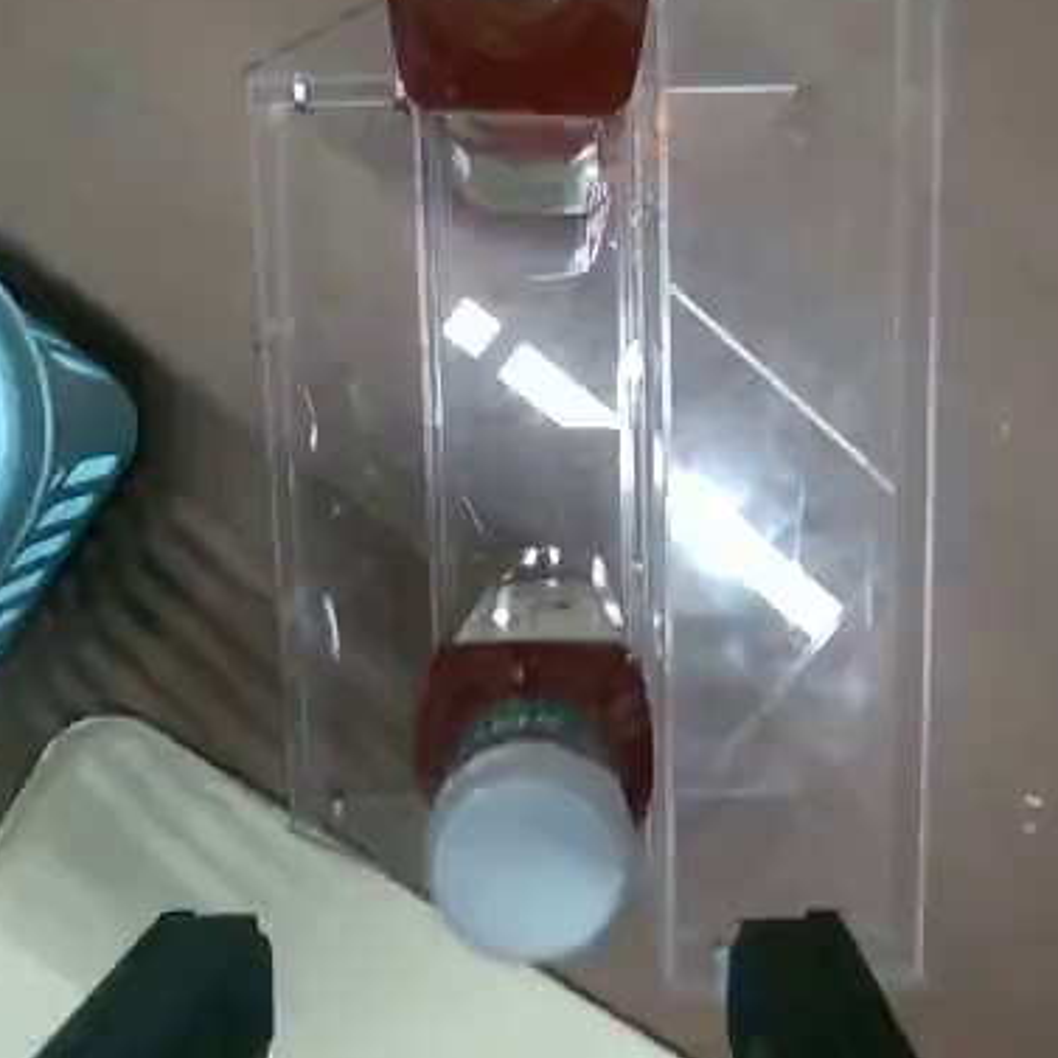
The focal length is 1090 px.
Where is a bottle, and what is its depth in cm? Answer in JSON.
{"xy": [537, 711], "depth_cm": 24.5}
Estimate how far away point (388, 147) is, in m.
0.450
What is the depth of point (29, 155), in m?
0.450
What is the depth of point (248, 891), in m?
0.491
